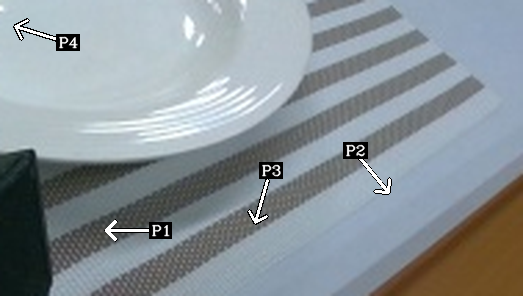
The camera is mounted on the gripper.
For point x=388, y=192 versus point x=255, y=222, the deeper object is point x=388, y=192.
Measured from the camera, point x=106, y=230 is 20.8 centimeters away.
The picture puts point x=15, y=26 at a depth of 25.2 centimeters.
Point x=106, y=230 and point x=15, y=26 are 10.2 centimeters apart.
